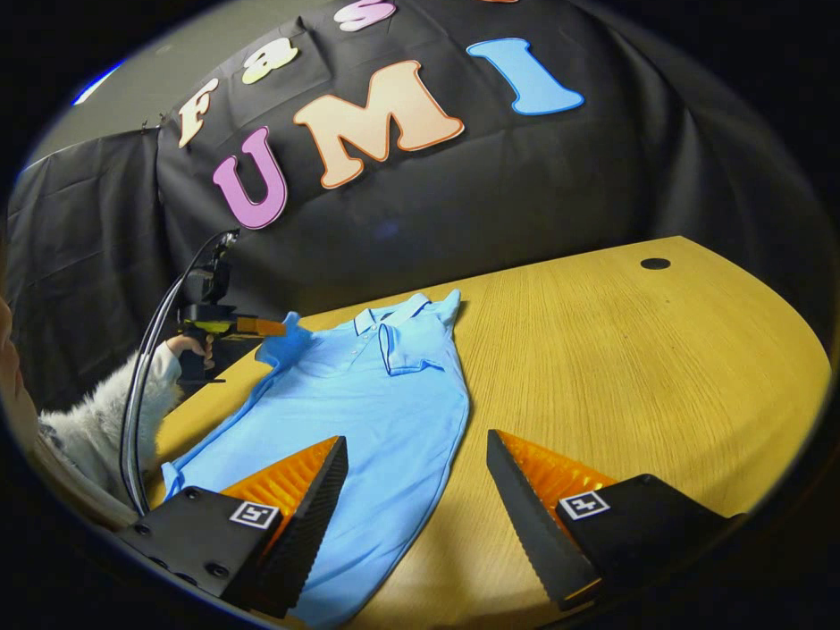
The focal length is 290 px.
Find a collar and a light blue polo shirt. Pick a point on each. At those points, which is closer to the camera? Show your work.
Collar: pixel (407, 309), depth ≈ 56.9 cm
Light blue polo shirt: pixel (363, 382), depth ≈ 36.8 cm
Compare the depths: 36.8 < 56.9
Answer: light blue polo shirt
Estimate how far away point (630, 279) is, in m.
0.349
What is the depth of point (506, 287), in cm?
51.4
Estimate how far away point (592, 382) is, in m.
0.214
